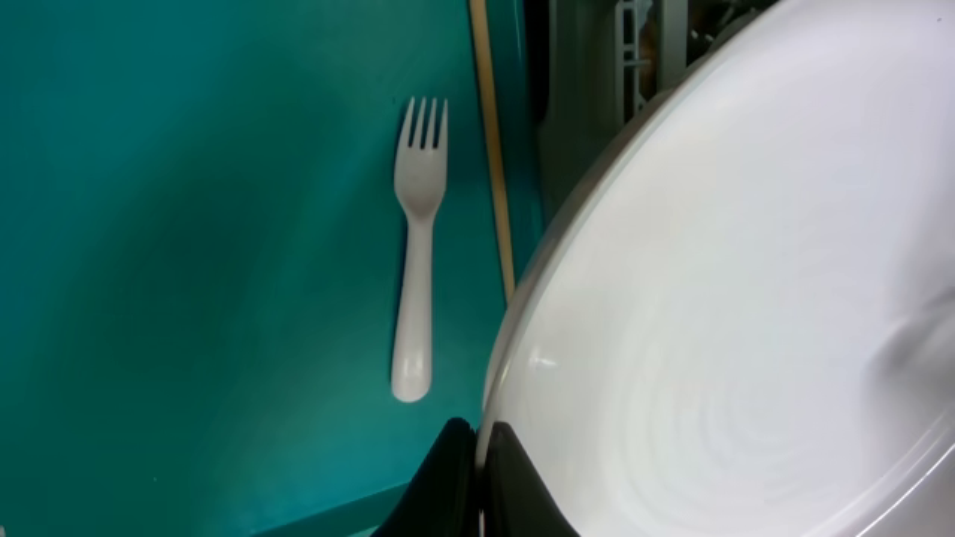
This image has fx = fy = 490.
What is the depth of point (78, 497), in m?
0.234
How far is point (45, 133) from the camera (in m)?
0.187
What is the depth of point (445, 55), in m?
0.224
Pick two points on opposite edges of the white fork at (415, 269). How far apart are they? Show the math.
Real size ≈ 16.0 cm
Edge pixels: (410, 402), (423, 99)
Apparent size = √((423 - 410)² + (402 - 99)²) = 303 px
